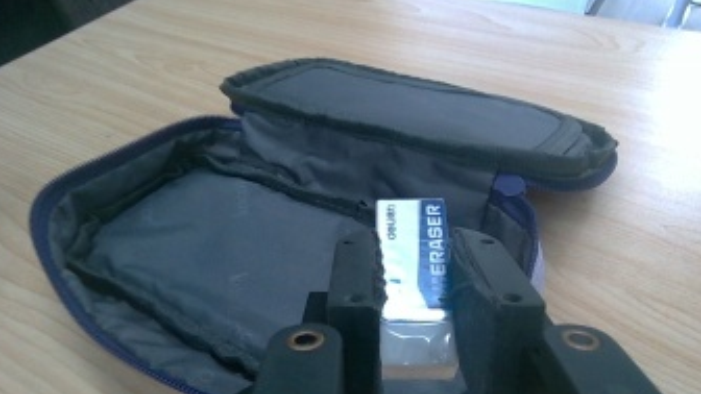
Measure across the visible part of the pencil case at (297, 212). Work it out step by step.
Real size ≈ 25.0 cm
Edge pixels: (62, 298), (568, 115)
Size in the image = sqrt((568 - 62)^2 + (298 - 115)^2) = 538 px
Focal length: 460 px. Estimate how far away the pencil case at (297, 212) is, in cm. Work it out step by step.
Distance from the camera = focal length * real size / size in the image = 460 * 25.0 / 538 = 21.4 cm
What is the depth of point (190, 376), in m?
0.156
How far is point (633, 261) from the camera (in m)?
0.210
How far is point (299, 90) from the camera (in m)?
0.276
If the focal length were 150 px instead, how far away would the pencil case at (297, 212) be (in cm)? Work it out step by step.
Distance from the camera = focal length * real size / size in the image = 150 * 25.0 / 538 = 7.0 cm
